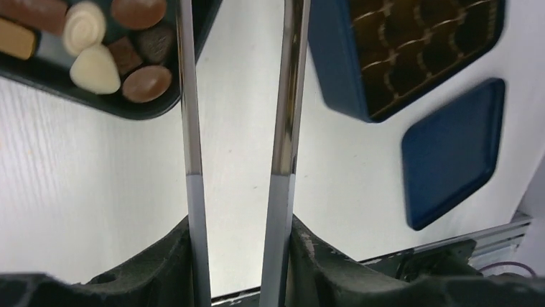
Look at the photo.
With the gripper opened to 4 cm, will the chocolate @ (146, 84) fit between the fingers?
Yes
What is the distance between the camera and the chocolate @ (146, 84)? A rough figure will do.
Approximately 23 cm
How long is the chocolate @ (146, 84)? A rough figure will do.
Approximately 4 cm
